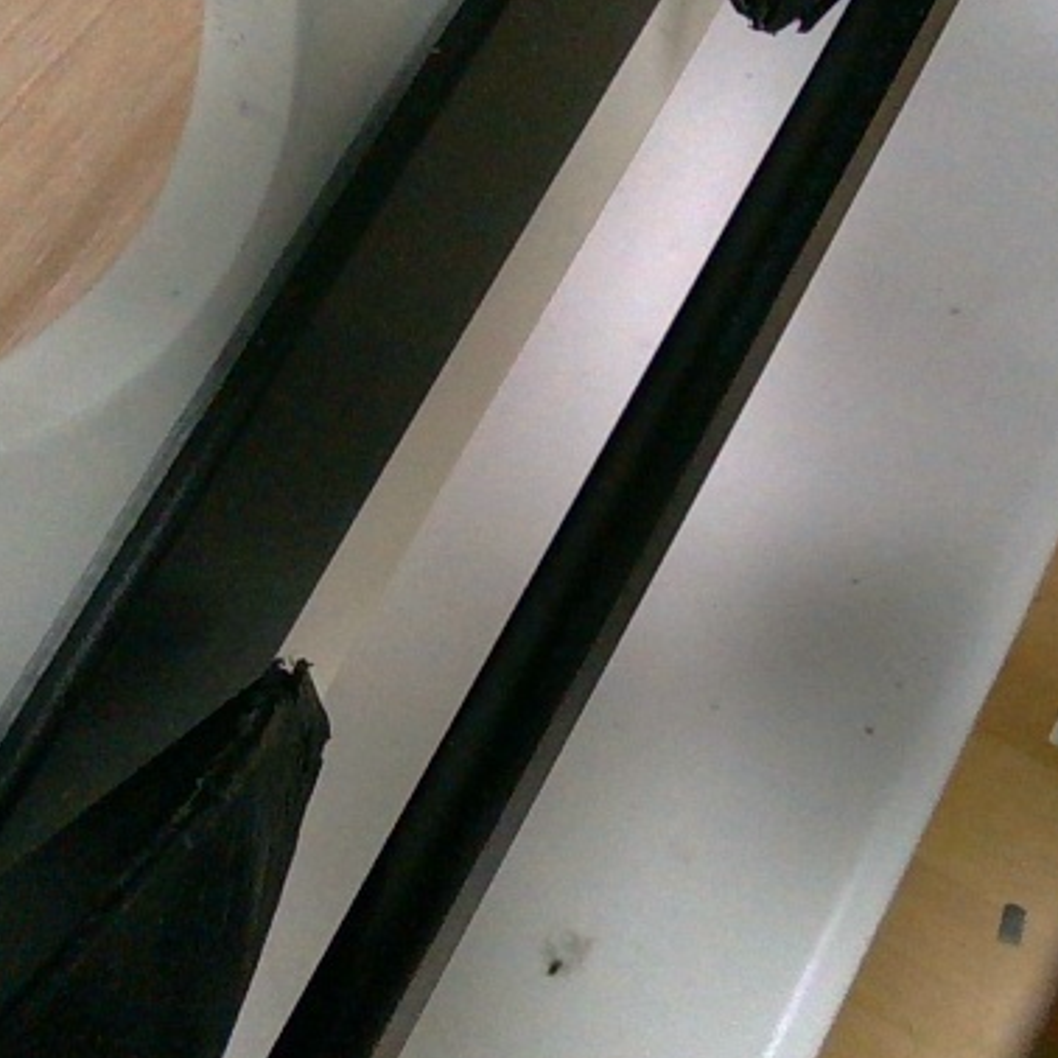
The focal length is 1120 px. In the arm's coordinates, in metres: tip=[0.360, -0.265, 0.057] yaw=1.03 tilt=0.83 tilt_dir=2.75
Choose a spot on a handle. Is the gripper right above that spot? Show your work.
Handle: at (653, 485)
Spot straight below the gripper: (792, 745)
Error right in the picture ~ -0.008 m
Error up in the picture ~ 0.017 m
Picture right, in the arm's axes = (cos(yaw), sin(yaw)) = (cos(1.03), sin(1.03)) = (0.515, 0.857)
Picture up, in the arm's axes = (-sin(yaw), cos(yaw)) = (-0.857, 0.515)
Move = error right * picture right + error up * picture up = -0.008 * (0.515, 0.857) + 0.017 * (-0.857, 0.515) = (-0.019, 0.002) m
Goal = tip + move = (0.360, -0.265) + (-0.019, 0.002) = (0.341, -0.263) m
Distance to move = sqrt((-0.019)**2 + 0.002**2) = 0.019 m
Lined up (within 0.02 m)? 0.019 < 0.02, so yes
